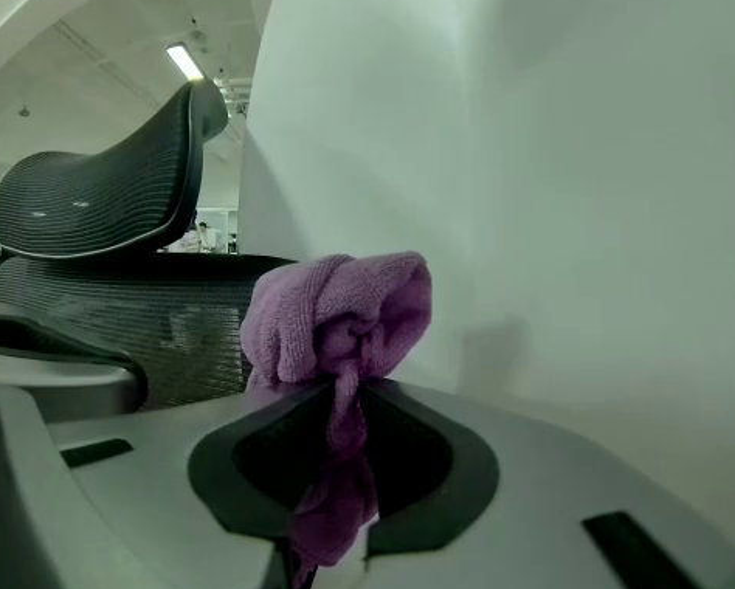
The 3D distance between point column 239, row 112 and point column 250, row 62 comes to 68.5 centimetres.
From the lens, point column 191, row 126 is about 10.1 centimetres away.
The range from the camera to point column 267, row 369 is 9.6 centimetres.
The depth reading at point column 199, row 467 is 3.9 centimetres.
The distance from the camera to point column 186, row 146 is 10.4 centimetres.
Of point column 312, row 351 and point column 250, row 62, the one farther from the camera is point column 250, row 62.
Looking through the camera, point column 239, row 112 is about 228.4 centimetres away.
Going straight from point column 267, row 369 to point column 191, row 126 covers 15.4 centimetres.
